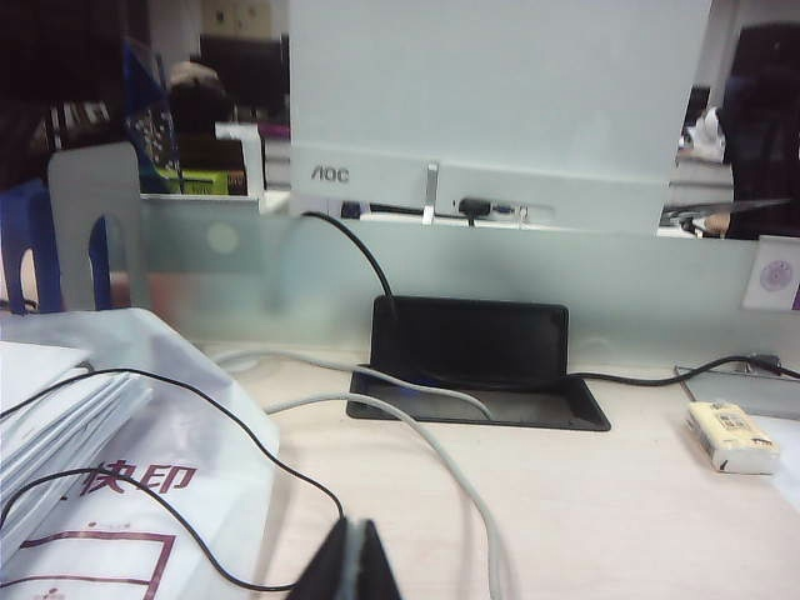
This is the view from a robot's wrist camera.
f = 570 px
Current distance from fingertips to the white bag at (138, 501)? Give it in metres. 0.353
